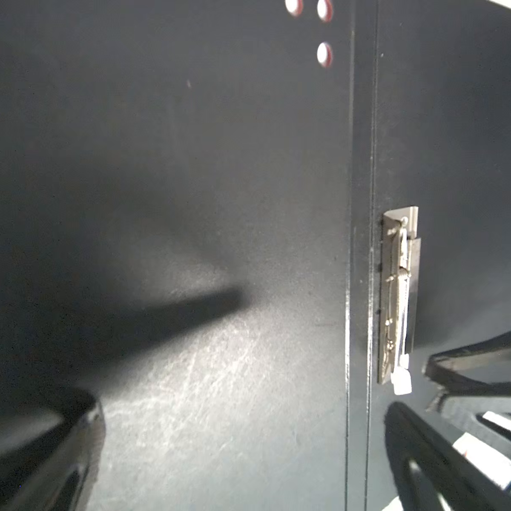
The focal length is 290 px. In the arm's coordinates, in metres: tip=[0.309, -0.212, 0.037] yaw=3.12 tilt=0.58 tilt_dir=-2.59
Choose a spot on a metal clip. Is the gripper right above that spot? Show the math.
Metal clip: pixel (400, 240)
Going straight down, the gripper lands at: (213, 385)
Error right in the picture ≈ 0.106 m
Error up in the picture ≈ 0.048 m
Picture right, in the arm's axes = (cos(yaw), sin(yaw)) = (cos(3.12), sin(3.12)) = (-1.000, 0.022)
Picture up, in the arm's axes = (-sin(yaw), cos(yaw)) = (-0.022, -1.000)
Move = error right · picture right + error up · picture up = 0.106 · (-1.000, 0.022) + 0.048 · (-0.022, -1.000) = (-0.107, -0.046) m
New position = tip + move = (0.309, -0.212) + (-0.107, -0.046) = (0.202, -0.258) m
Length of the move = √((-0.107)² + (-0.046)²) = 0.116 m
Lined up (within 0.02 m)? 0.116 ≥ 0.02, so no
